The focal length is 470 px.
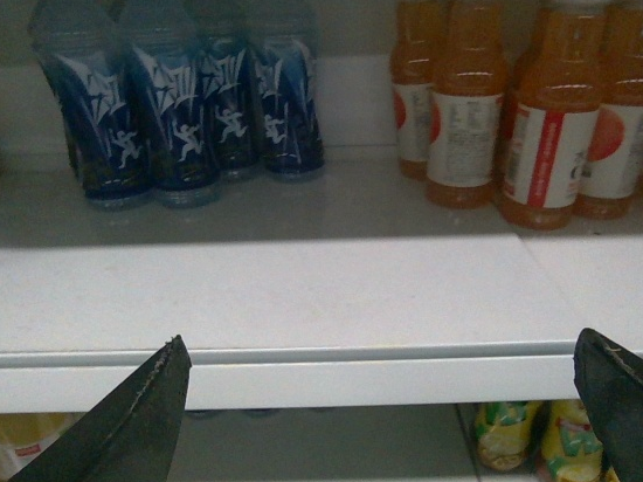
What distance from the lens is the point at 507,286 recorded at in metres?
0.332

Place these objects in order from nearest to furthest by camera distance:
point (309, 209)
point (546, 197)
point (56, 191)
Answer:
point (546, 197), point (309, 209), point (56, 191)

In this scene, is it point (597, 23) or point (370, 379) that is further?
point (597, 23)

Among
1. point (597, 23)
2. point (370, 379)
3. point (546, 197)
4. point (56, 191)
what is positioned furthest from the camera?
point (56, 191)

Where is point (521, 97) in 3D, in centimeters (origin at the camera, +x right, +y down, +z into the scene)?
(16.3, -11.6, 37.7)

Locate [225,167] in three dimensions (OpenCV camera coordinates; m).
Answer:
(-0.103, -0.078, 0.509)

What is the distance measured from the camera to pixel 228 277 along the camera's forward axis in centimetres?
35.6

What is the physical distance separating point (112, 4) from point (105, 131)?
0.355 feet

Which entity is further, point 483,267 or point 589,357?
point 483,267

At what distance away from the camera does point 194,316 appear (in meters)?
0.315

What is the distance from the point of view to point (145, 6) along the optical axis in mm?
401

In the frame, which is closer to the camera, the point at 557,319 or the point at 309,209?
the point at 557,319

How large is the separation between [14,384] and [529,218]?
403mm

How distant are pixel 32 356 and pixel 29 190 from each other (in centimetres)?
31.8

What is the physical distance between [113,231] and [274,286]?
184mm

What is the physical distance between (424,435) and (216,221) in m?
0.359

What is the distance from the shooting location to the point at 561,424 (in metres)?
0.436

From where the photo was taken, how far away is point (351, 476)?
52.2 centimetres

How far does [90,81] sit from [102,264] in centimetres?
16.5

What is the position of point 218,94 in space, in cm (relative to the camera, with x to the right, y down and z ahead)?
(-10.3, -14.7, 47.6)

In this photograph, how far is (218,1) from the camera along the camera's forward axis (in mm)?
443

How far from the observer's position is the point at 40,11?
16.15 inches

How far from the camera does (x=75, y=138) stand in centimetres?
45.1
